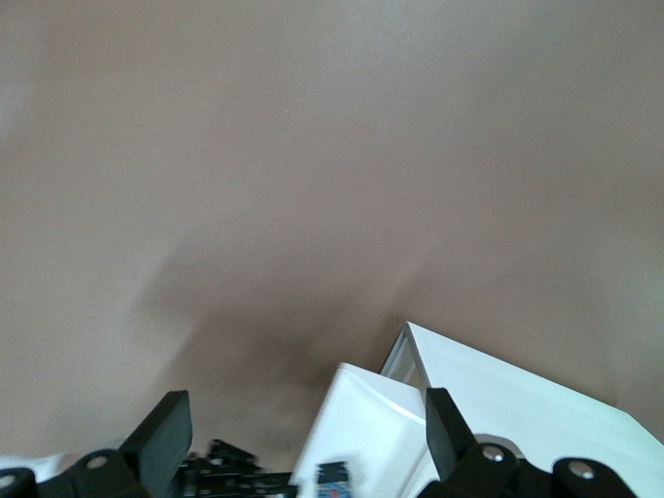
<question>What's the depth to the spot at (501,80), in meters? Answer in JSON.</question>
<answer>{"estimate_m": 0.474}</answer>
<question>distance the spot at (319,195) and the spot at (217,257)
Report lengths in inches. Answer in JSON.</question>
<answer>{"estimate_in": 6.4}</answer>
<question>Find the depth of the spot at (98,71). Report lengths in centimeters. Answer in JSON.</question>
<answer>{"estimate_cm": 48.4}</answer>
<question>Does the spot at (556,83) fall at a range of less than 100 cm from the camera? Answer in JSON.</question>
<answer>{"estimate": true}</answer>
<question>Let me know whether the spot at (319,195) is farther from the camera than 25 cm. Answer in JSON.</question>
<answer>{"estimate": true}</answer>
